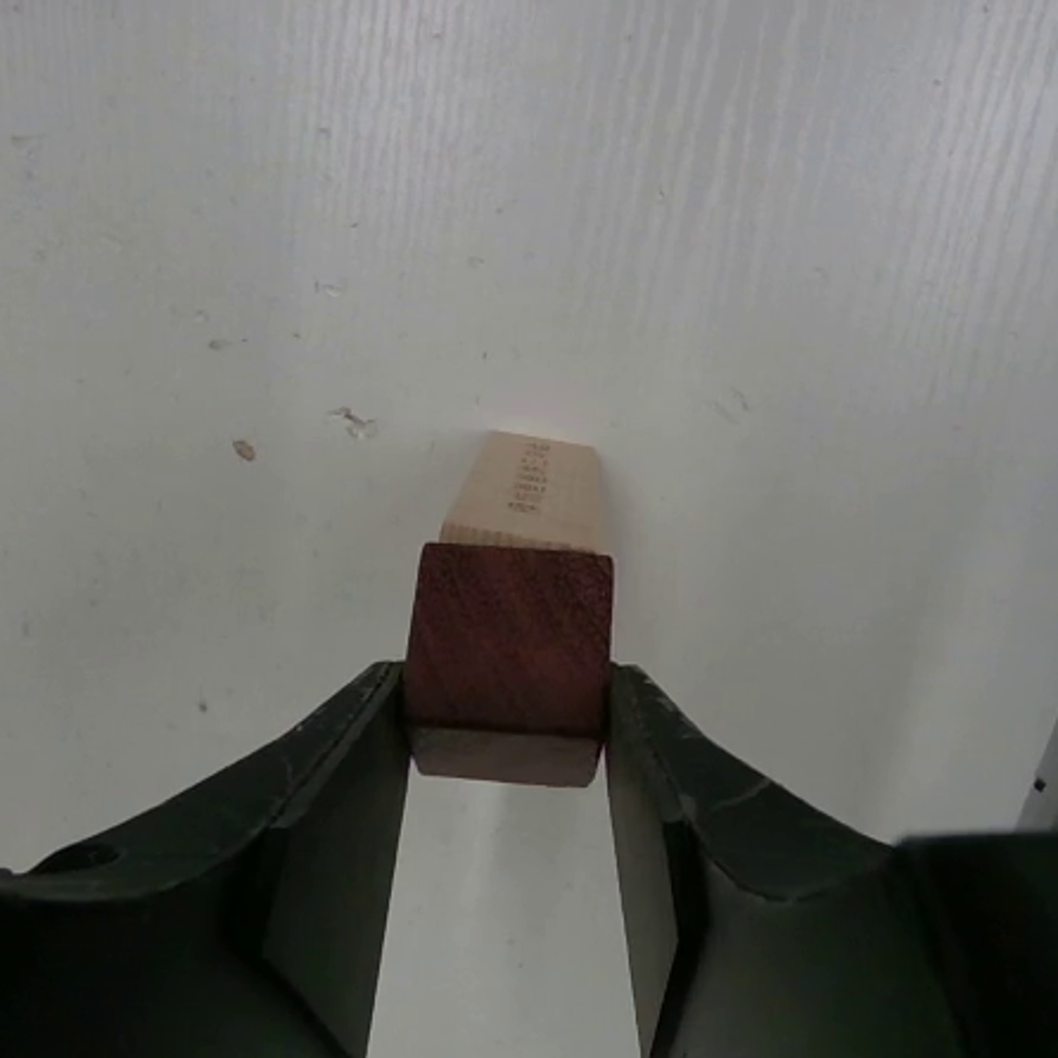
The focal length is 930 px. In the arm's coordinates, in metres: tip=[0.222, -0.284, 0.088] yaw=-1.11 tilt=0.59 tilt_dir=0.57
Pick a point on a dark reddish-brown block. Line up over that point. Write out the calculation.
Dark reddish-brown block: at (508, 658)
Where the gripper would land: (501, 683)
Offset right in the image ≈ 0.003 m
Offset up in the image ≈ 0.008 m
Image right, in the arm's axes = (cos(yaw), sin(yaw)) = (cos(-1.11), sin(-1.11)) = (0.445, -0.896)
Image up, in the arm's axes = (-sin(yaw), cos(yaw)) = (0.896, 0.445)
Move = offset right × image right + offset up × image up = 0.003 × (0.445, -0.896) + 0.008 × (0.896, 0.445) = (0.009, 0.001) m
Goal = tip + move = (0.222, -0.284) + (0.009, 0.001) = (0.231, -0.283) m
Length of the move = √(0.009² + 0.001²) = 0.009 m
Lined up before moving (within 0.02 m)? 0.009 < 0.02, so yes
